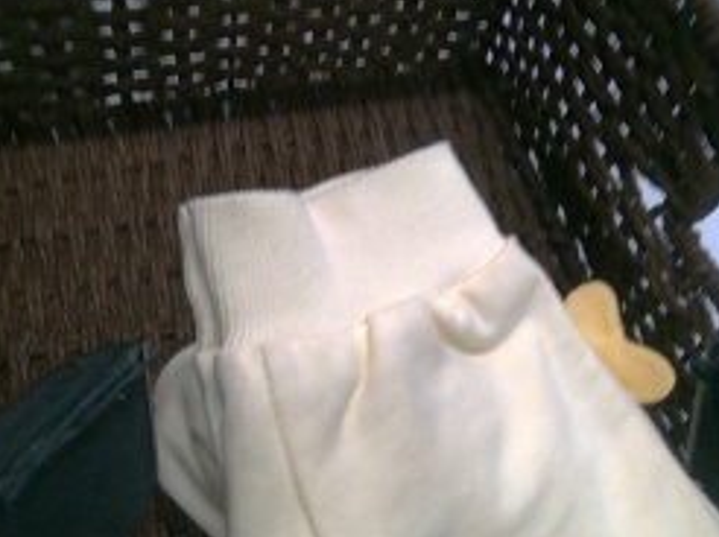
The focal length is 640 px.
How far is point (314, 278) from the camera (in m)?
0.145
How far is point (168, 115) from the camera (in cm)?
28.0
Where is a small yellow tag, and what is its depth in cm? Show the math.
Pixel: (621, 351)
Edge pixels: (577, 286), (664, 396)
Apparent size = √((664 − 577)² + (396 − 286)²) = 140 px
True size ≈ 4.7 cm
Distance from the camera = focal length × true size / apparent size = 640 × 4.7 / 140 = 21.5 cm
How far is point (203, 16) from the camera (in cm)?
25.1
